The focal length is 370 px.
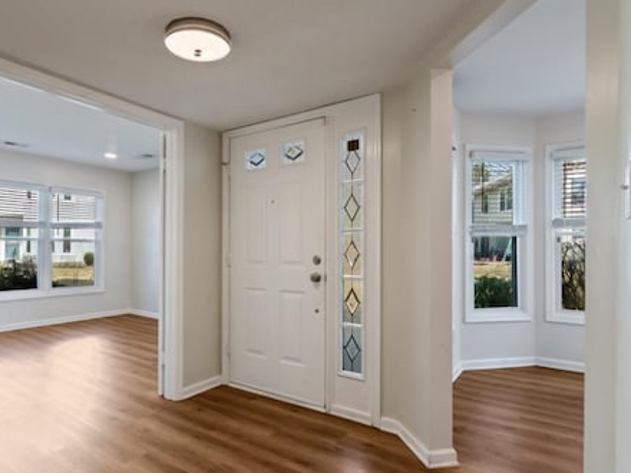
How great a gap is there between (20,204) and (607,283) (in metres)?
6.82

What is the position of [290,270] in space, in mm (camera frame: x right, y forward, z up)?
(-231, 3104, -279)

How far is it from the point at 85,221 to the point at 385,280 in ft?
18.5

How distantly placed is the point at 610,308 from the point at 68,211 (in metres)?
6.89

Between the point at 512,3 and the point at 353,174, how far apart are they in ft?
4.69

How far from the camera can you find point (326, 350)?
2.93m

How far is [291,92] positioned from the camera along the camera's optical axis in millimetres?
2651

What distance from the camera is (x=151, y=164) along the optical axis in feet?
19.5

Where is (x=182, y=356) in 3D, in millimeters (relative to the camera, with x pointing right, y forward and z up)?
(-1127, 3019, -1000)

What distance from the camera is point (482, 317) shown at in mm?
4031

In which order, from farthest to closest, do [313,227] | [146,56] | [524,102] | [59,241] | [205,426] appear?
1. [59,241]
2. [524,102]
3. [313,227]
4. [205,426]
5. [146,56]

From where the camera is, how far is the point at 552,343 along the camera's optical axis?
4.09 metres

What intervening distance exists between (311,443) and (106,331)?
4.11 metres

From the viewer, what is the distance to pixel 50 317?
18.0 ft

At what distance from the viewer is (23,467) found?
6.30 feet

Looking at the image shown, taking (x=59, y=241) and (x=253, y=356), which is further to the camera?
(x=59, y=241)

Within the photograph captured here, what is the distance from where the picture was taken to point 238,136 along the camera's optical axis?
3.38 meters

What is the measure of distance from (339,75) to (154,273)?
5.24 meters

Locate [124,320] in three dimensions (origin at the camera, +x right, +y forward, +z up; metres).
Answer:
(-3.26, 5.99, -1.41)

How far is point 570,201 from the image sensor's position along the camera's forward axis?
13.4 feet

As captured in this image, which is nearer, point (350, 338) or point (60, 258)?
point (350, 338)

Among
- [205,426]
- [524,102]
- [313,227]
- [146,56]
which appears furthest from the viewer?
[524,102]

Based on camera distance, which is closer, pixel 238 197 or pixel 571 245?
pixel 238 197
